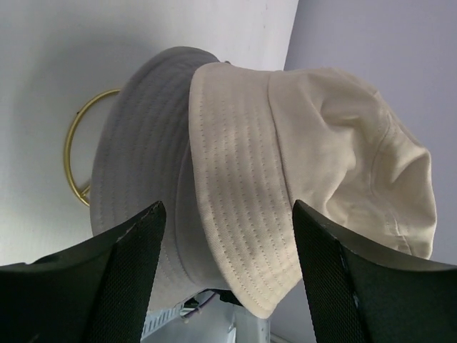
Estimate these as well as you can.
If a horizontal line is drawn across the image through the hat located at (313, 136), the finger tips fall below it.
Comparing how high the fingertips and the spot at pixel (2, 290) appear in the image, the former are higher.
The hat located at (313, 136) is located 7.2 centimeters from the end effector's fingertips.
